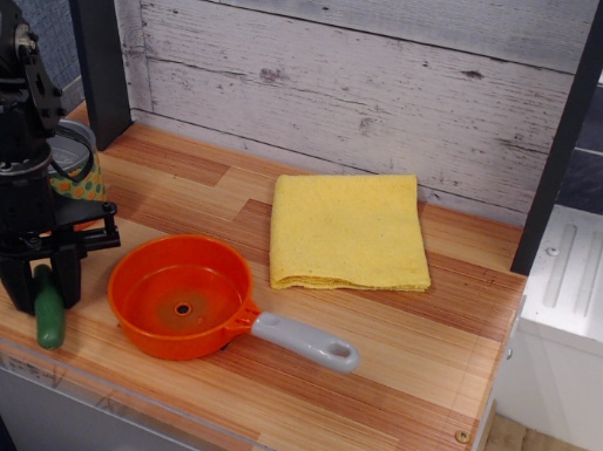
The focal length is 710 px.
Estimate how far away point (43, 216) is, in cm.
42.2
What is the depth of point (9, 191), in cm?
40.6
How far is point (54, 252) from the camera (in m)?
0.45
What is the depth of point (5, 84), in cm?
39.7
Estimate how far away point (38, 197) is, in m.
0.41
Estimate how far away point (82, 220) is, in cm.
43.5
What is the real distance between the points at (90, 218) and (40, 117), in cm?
7.4
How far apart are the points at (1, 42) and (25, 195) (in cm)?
9.9
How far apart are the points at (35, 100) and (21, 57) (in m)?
0.02
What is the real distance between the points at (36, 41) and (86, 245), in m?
0.13
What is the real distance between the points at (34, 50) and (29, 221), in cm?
10.1
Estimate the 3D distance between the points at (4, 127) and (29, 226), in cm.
6.5
